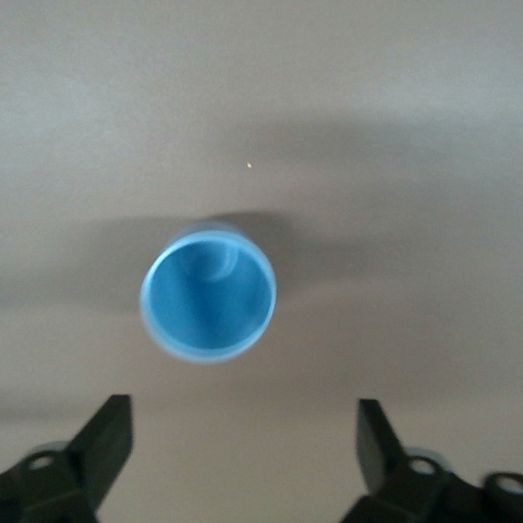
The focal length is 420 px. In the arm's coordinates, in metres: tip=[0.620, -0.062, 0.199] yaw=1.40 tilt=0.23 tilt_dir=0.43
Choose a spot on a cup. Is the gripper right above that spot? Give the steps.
Cup: pixel (208, 291)
Spot straight below the gripper: (228, 279)
Error right in the image ≈ -0.016 m
Error up in the image ≈ -0.010 m
Image right, in the arm's axes = (cos(yaw), sin(yaw)) = (cos(1.40), sin(1.40)) = (0.170, 0.985)
Image up, in the arm's axes = (-sin(yaw), cos(yaw)) = (-0.985, 0.170)
Move = error right · image right + error up · image up = -0.016 · (0.170, 0.985) + (-0.010) · (-0.985, 0.170) = (0.007, -0.017) m
Target = tip + move = (0.620, -0.062) + (0.007, -0.017) = (0.627, -0.079) m
Distance to move = √(0.007² + (-0.017)²) = 0.018 m
Lined up (within 0.02 m)? 0.018 < 0.02, so yes
